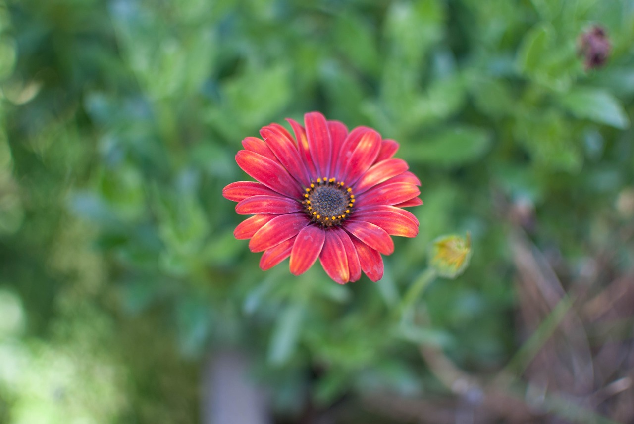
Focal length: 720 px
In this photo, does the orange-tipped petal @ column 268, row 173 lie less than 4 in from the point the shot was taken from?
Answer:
No.
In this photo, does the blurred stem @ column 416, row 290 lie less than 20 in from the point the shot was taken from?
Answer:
Yes.
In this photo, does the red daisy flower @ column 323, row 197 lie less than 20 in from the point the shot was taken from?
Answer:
Yes.
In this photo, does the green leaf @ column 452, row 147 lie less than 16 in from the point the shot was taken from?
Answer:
Yes.
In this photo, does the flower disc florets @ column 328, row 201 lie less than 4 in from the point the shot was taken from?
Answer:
No.
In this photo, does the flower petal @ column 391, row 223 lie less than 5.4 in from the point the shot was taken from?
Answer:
No.
